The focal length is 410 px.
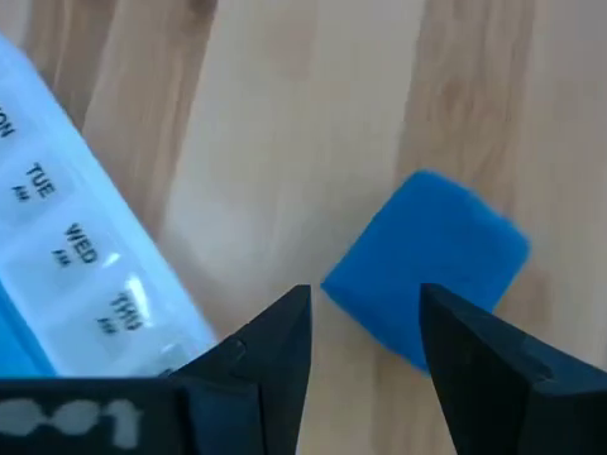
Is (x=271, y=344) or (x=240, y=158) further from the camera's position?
(x=240, y=158)

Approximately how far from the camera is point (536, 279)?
154mm

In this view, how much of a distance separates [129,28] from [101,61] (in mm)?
19

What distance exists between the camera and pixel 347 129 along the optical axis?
168 mm

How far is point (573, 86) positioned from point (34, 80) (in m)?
0.214

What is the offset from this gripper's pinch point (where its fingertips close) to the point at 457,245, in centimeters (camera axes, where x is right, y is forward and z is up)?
(3.1, 2.0, 1.4)

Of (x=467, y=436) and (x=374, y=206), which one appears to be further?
(x=374, y=206)

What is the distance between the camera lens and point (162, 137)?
175mm

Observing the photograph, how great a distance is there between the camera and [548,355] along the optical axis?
0.208 feet

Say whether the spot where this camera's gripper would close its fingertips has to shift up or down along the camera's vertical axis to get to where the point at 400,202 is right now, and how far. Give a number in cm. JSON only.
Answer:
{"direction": "up", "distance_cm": 2.8}

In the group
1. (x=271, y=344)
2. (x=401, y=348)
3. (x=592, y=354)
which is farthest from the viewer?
(x=592, y=354)

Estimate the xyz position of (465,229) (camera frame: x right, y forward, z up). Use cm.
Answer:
(5.2, 12.8, -0.1)

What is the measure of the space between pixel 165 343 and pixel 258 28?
0.133 m

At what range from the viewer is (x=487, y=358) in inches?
2.66

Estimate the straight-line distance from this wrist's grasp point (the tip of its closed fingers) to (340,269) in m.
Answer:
0.028

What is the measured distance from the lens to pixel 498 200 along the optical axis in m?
0.159

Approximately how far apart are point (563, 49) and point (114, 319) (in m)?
0.202

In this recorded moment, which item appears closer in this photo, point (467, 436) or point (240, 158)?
point (467, 436)

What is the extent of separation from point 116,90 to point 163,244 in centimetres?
7.0

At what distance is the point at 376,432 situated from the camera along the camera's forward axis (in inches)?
5.99

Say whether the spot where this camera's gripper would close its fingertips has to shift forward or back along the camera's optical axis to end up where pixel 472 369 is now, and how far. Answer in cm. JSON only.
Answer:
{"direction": "back", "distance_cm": 3.5}

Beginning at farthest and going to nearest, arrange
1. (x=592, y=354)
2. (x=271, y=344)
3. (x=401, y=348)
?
(x=592, y=354)
(x=401, y=348)
(x=271, y=344)

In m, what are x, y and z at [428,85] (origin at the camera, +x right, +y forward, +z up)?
(0.052, 0.168, 0.059)

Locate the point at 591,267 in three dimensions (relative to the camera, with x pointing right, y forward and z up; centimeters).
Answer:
(11.3, 15.2, -1.6)

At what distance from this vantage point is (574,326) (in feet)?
0.492

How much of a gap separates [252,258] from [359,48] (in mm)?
99

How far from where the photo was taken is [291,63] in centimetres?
17.4
